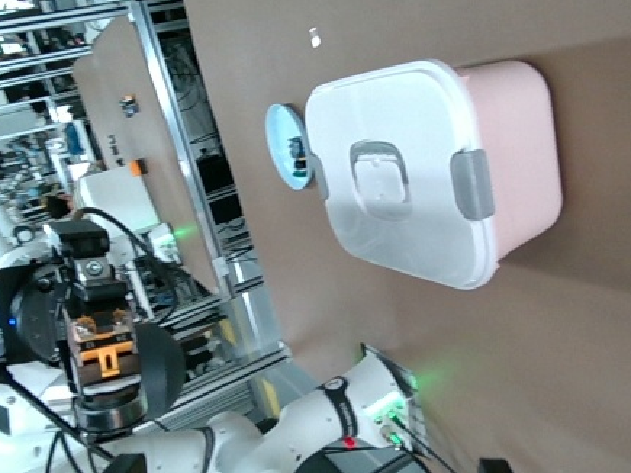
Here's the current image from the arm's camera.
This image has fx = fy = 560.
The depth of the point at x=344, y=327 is 1322 mm.
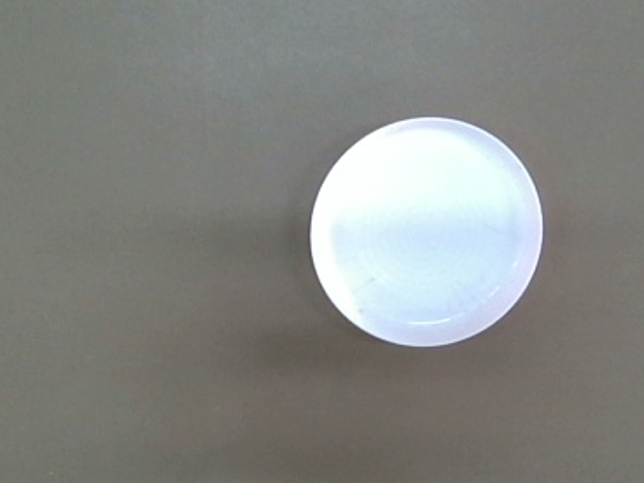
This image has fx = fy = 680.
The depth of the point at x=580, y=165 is 542 mm.
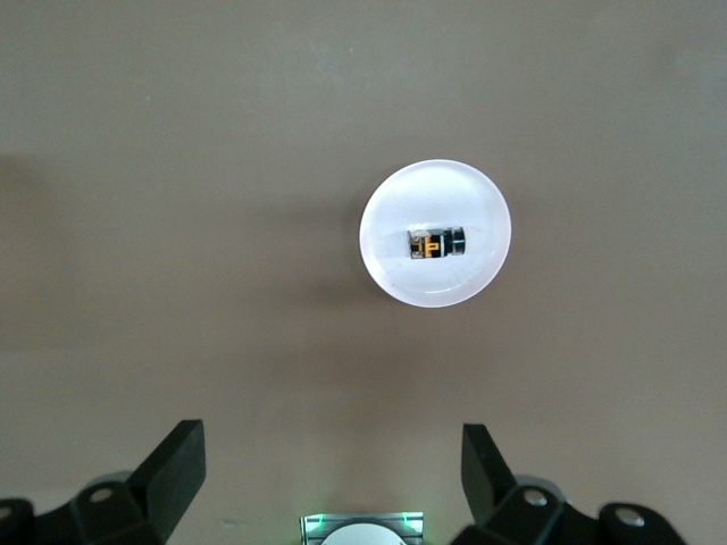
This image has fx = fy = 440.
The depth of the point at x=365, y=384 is 618 mm.
